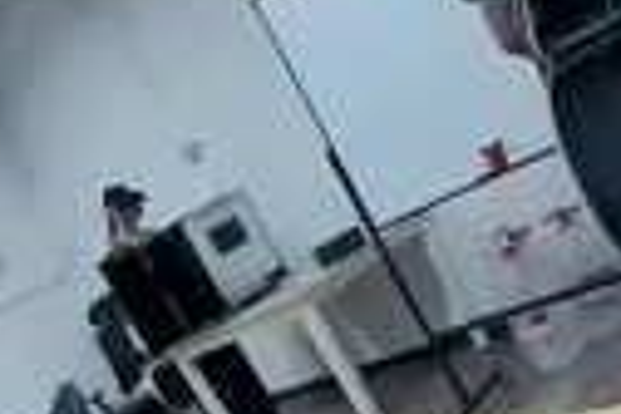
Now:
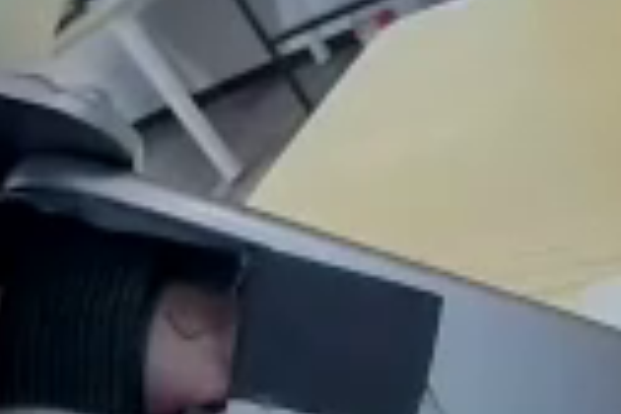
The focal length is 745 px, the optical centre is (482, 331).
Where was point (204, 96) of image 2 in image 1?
[372, 368]
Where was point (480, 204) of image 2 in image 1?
out of view
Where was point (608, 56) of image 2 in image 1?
out of view
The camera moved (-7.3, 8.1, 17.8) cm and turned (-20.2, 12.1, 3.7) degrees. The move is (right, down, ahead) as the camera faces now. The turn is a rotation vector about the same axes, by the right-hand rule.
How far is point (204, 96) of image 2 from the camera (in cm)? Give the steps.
Match in image 1: (372, 368)
Lens distortion: too large to triangulate
Depth ≈ 361.7 cm
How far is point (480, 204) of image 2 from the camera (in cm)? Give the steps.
Match in image 1: out of view, so can't triangulate
Depth ≈ 31.0 cm
